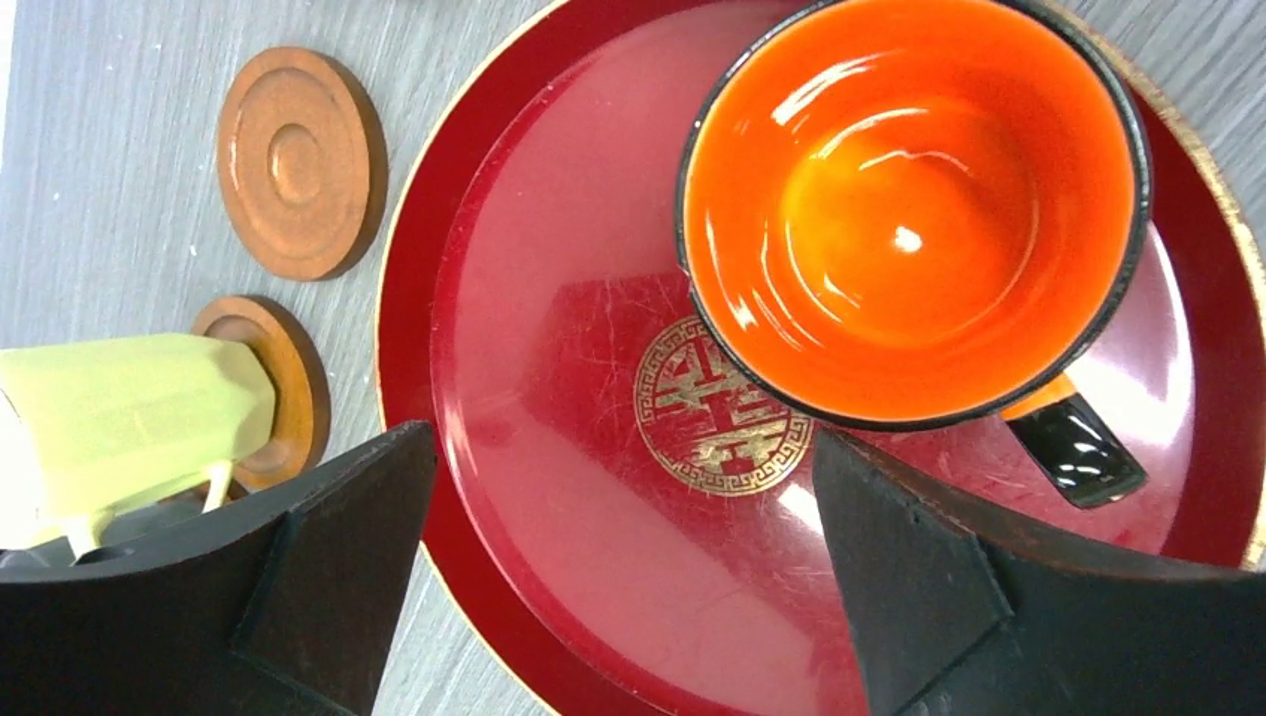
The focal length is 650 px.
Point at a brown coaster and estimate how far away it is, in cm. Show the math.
Position in the image: (300, 148)
Edge pixels: (301, 49), (301, 279)
Size in the image = 279 − 49 = 230 px
Physical size ≈ 10.6 cm
Distance = focal length × physical size ÷ size in the image = 650 × 10.6 ÷ 230 = 30.0 cm
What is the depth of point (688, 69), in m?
0.23
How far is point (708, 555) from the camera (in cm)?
25.5
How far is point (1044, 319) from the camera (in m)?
0.13
